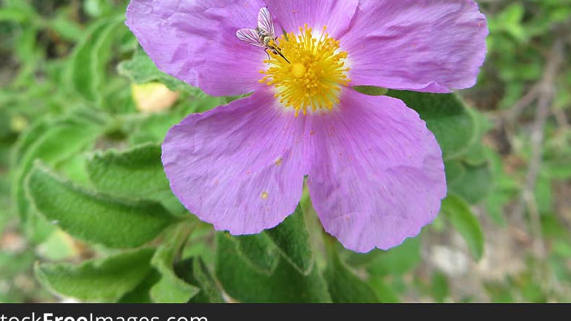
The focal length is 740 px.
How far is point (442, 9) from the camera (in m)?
0.101
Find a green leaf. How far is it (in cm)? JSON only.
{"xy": [95, 211], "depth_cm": 11.9}
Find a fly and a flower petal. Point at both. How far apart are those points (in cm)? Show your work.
Fly: at (262, 34), depth ≈ 10.8 cm
Flower petal: at (375, 172), depth ≈ 10.5 cm
Offset across the image ≈ 2.6 cm
Depth offset = 10.8 − 10.5 = 0.3 cm
Total distance = √(offset across the image² + depth offset²) = √(2.6² + 0.3²) = 2.6 cm
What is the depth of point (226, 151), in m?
0.106
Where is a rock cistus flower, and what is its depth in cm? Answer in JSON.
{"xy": [309, 78], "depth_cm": 11.2}
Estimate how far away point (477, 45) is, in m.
0.100
